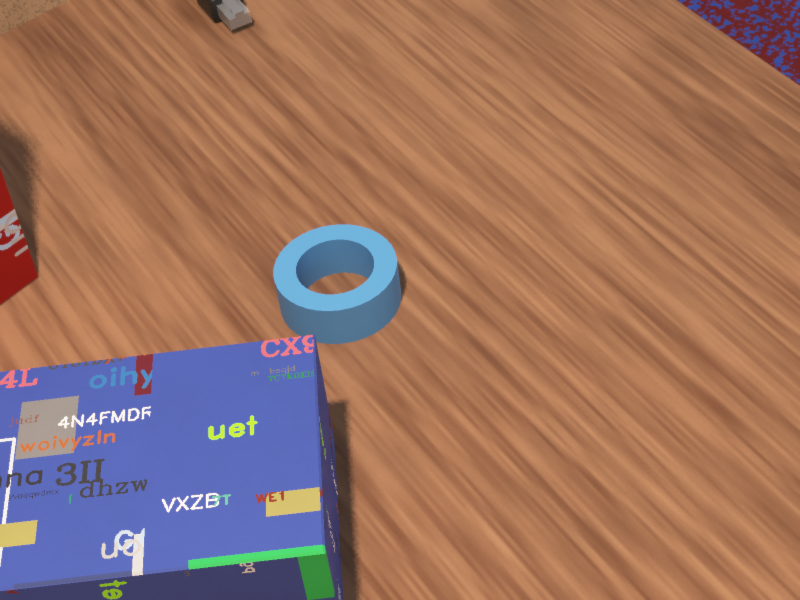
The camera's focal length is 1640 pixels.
Q1. Depth reading at point <13, 374>? A rough figure will do. Spell it out.
A1. Five hundred eighty-five millimetres.

Q2. How much deeper does point <574, 174> sit in the image than point <753, 511>? A rough figure will do. Spell it out.
A2. One hundred thirty-seven millimetres.

Q3. Looking at this photo, is point <614, 301> farther from the camera than point <186, 431>?
A3. Yes.

Q4. whats closer to the camera point <68, 98> or point <107, 361>
A4. Point <107, 361>.

Q5. how far is point <68, 98> from point <614, 301> in real life
A rough figure will do. Spell it out.
A5. Two hundred ninety-six millimetres.

